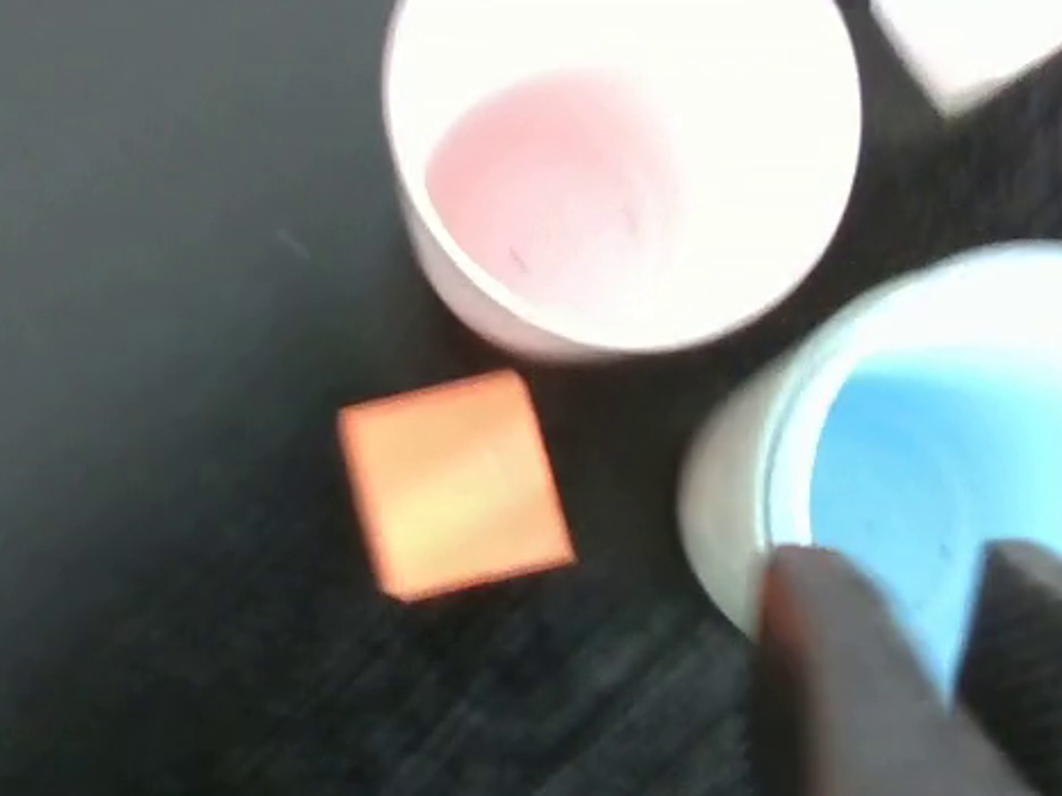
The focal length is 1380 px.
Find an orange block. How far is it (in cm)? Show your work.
Pixel: (455, 492)
Edge pixels: (430, 389), (479, 583)
Size in pixels = √((479 − 430)² + (583 − 389)²) = 200 px
True size ≈ 4.5 cm
Depth = focal length × true size / size in pixels = 1380 × 4.5 / 200 = 31.1 cm
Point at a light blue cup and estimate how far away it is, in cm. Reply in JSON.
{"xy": [935, 428], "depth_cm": 31.8}
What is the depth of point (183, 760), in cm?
31.4
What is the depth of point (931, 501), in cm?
32.6
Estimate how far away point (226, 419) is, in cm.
33.3
